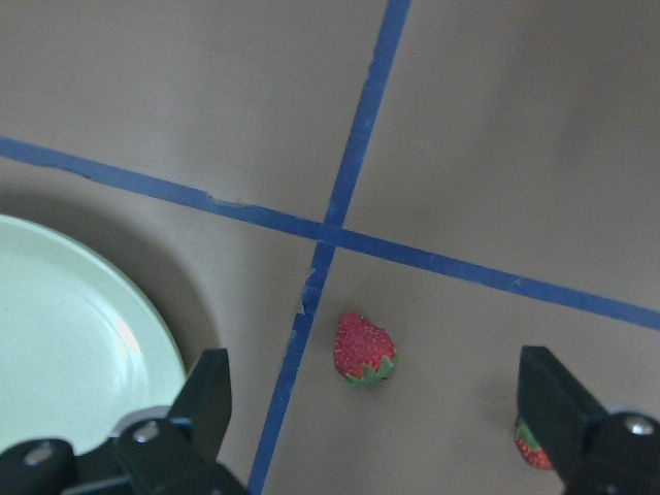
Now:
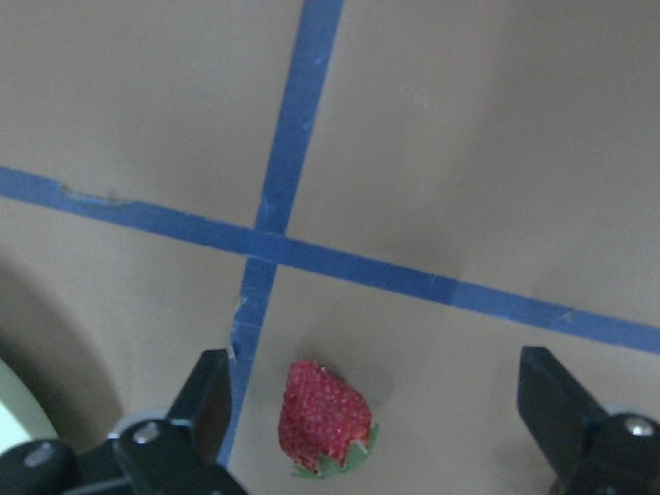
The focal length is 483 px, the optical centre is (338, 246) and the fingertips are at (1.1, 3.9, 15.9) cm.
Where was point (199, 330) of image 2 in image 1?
[280, 292]
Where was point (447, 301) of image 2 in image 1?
[441, 271]
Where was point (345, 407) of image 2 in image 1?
[377, 336]
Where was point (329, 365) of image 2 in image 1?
[365, 316]
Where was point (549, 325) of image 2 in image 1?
[506, 288]
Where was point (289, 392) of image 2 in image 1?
[340, 330]
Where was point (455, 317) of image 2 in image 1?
[446, 282]
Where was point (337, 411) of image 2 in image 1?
[373, 338]
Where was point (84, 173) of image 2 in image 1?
[223, 188]
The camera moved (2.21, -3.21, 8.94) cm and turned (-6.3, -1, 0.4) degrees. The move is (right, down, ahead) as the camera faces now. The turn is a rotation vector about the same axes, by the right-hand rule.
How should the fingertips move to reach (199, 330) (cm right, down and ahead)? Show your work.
In image 1: (280, 292)
Lens distortion: small
Corrected for the turn = (280, 292) rotated by (6.3, 1, -0.4) degrees = (289, 239)
Parallax in y = 239 − 330 = -91 px
Pixels from centre = 239 − 246 = -7 px
Depth = (focal length × move down − pixels from centre × move ahead) / parallax = (483 × (-3.21) − (-7) × 8.94) / (-91) = (-1550.43 − (-62.58)) / (-91) = -1487.85 / (-91) = 16.3 cm
Right of the camera = (x − centre x) × depth / focal length = (199 − 338) × 16.3 / 483 = -4.7 cm
Down from the camera = (y − centre y) × depth / focal length = (330 − 246) × 16.3 / 483 = 2.8 cm
From the fingertips = (right, down, depth) − fingertips = (-4.7, 2.8, 16.3) − (1.1, 3.9, 15.9) = (-5.8, -1.1, 0.4) cm
Between the fingers? no
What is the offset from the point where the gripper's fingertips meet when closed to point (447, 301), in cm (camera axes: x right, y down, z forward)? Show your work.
In image 1: (441, 271)
Lens distortion: small
Corrected for the turn = (441, 271) rotated by (6.3, 1, -0.4) degrees = (450, 217)
Parallax in y = 217 − 301 = -84 px
Pixels from centre = 217 − 246 = -29 px
Depth = (focal length × move down − pixels from centre × move ahead) / parallax = (483 × (-3.21) − (-29) × 8.94) / (-84) = (-1550.43 − (-259.26)) / (-84) = -1291.17 / (-84) = 15.4 cm
Right of the camera = (x − centre x) × depth / focal length = (447 − 338) × 15.4 / 483 = 3.5 cm
Down from the camera = (y − centre y) × depth / focal length = (301 − 246) × 15.4 / 483 = 1.8 cm
From the fingertips = (right, down, depth) − fingertips = (3.5, 1.8, 15.4) − (1.1, 3.9, 15.9) = (2.4, -2.1, -0.5) cm
Between the fingers? no
